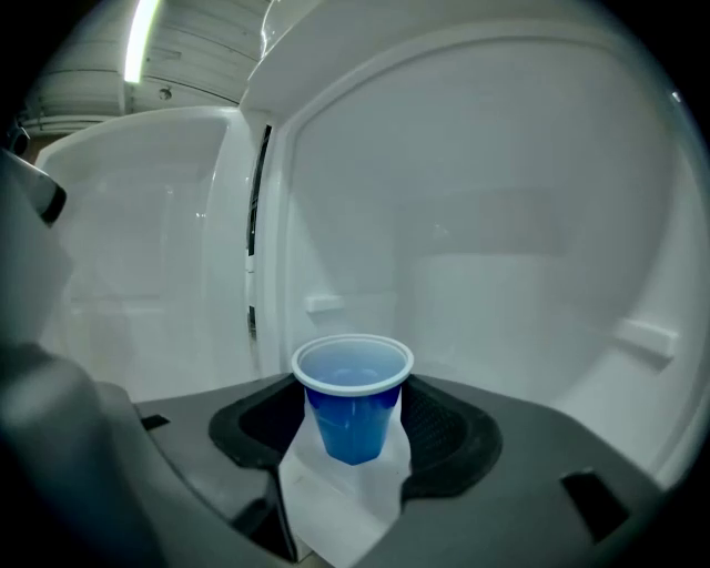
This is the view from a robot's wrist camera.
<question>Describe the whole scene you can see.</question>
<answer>A blue cup with a pale rim stands upright near the gripper's dark fingertips. Behind it are large, glossy white moulded panels, which look like bath or shower units. At the top left there is a lit strip light on a pale ceiling.</answer>
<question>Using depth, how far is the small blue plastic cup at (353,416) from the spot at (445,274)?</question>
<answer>17.6cm</answer>
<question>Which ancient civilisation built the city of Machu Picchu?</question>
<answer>The Inca</answer>
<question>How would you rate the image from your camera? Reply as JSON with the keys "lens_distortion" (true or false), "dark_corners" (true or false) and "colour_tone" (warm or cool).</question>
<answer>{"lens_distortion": true, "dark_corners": true, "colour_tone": "cool"}</answer>
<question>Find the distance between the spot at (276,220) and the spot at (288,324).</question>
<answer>7.1cm</answer>
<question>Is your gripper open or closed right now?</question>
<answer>Your gripper is open, with its two dark fingertips spread apart.</answer>
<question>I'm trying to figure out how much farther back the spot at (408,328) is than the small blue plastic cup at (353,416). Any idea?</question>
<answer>14.7cm</answer>
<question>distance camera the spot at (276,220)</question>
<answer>9.9cm</answer>
